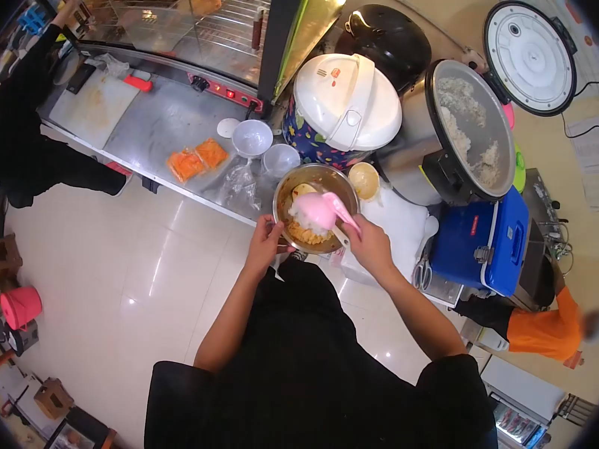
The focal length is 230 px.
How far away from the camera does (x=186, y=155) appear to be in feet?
1.699

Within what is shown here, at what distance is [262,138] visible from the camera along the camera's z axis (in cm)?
57.1

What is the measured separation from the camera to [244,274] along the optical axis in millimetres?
431

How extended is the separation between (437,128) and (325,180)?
12.10 inches

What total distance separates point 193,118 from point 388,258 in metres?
0.609

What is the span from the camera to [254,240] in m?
0.477

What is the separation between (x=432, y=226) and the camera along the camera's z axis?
70.0 cm

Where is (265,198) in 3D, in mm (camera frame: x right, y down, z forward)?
(-87, -67, 585)

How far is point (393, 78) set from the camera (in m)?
0.513

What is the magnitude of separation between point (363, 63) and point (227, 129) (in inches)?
14.96

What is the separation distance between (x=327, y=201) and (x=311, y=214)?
0.147 feet

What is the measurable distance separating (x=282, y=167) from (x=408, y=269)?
509mm

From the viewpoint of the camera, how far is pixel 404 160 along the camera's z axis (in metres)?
0.569

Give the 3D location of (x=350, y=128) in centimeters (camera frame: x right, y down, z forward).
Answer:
(9.6, -17.9, 39.9)

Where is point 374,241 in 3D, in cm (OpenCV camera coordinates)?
(14.5, 3.4, 43.2)

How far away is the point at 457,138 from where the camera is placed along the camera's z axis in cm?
56.3

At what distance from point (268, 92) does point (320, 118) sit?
0.454ft

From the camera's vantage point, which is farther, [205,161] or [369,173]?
[369,173]

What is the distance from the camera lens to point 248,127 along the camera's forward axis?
1.811ft
